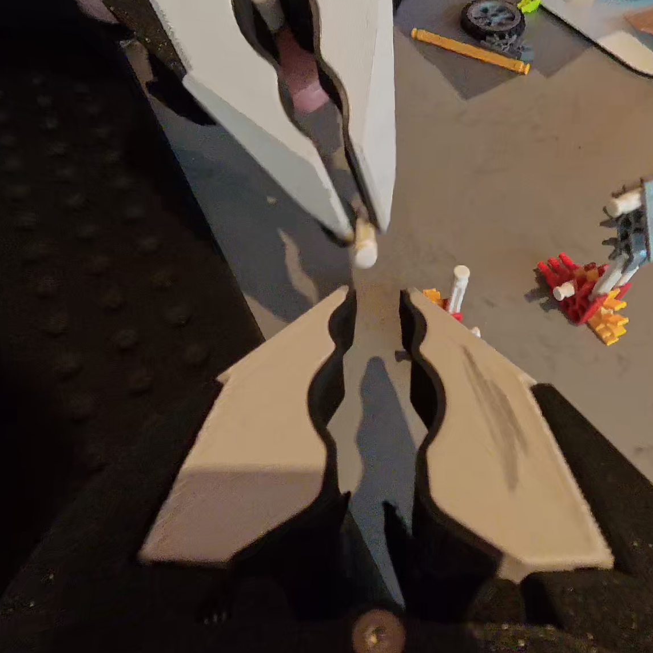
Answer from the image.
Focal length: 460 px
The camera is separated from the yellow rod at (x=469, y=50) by 31.0 centimetres.
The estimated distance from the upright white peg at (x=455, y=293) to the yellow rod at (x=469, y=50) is 22.4 centimetres.
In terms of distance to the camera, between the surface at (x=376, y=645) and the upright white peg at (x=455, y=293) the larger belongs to the upright white peg at (x=455, y=293).
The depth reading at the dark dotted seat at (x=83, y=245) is 23.1 centimetres.
